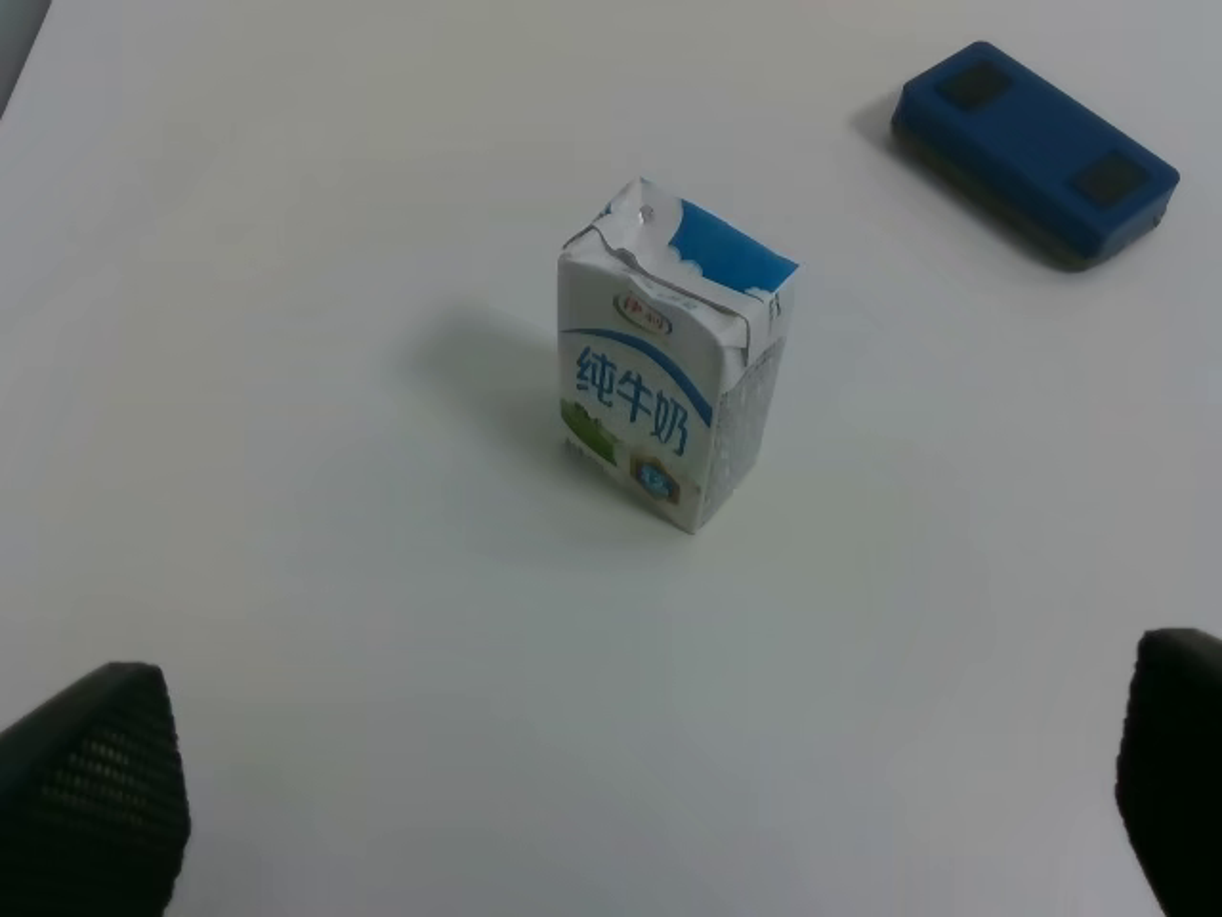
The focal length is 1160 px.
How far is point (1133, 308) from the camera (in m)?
0.47
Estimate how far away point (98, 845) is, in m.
0.10
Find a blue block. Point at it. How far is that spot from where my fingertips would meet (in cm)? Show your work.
Where the fingertips would meet: pixel (652, 731), depth ≈ 12.0 cm
Blue block: pixel (1035, 155), depth ≈ 48.7 cm
Ahead = object depth - fingertip depth = 48.7 - 12.0 = 36.7 cm
Right of the fingertips ≈ 17.0 cm
Down from the fingertips ≈ -15.4 cm
Distance = √(ahead² + right² + down²) = √(36.7² + 17.0² + (-15.4)²) = 43.3 cm
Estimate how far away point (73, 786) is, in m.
0.10
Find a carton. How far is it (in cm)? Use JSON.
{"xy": [669, 383], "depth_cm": 36.2}
